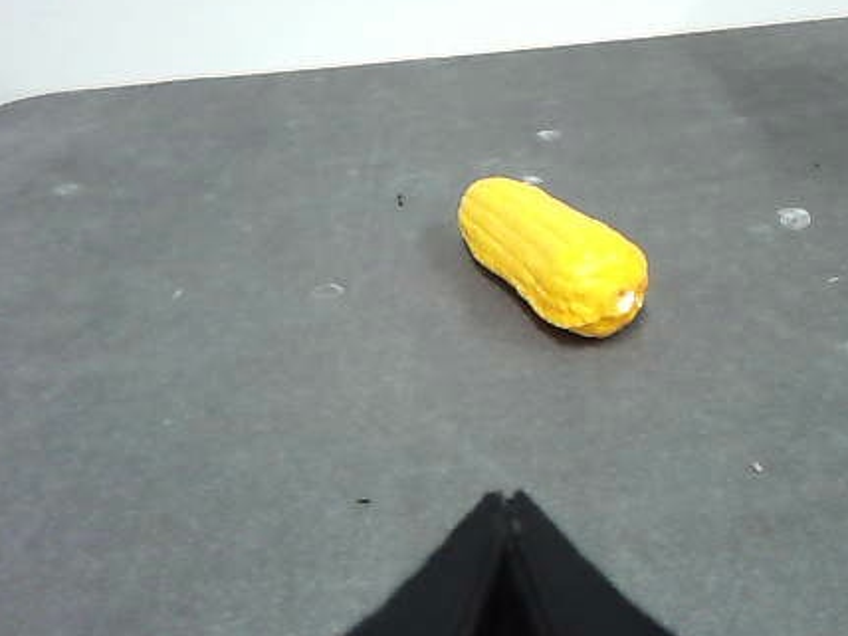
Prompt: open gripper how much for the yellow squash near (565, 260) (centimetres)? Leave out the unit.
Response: 4.5

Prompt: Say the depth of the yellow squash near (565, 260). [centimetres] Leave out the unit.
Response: 35.7

